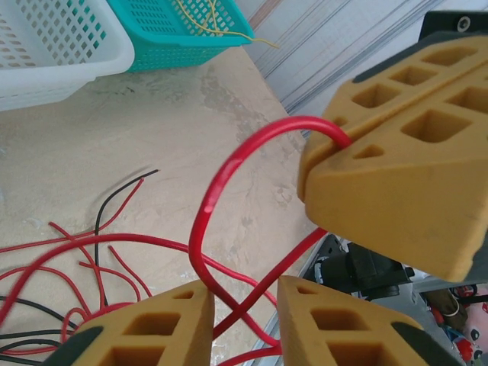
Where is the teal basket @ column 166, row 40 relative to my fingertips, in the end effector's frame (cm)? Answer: 9.0 centimetres to the left / 6.9 centimetres up / 31.3 centimetres forward
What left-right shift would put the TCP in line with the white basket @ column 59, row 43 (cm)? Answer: 20.7 centimetres to the left
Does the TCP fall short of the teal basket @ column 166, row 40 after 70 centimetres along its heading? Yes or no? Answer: no
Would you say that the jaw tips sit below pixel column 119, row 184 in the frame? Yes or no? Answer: yes
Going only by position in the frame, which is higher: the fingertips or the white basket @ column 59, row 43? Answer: the white basket @ column 59, row 43
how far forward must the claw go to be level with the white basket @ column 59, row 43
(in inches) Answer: approx. 11.6 inches
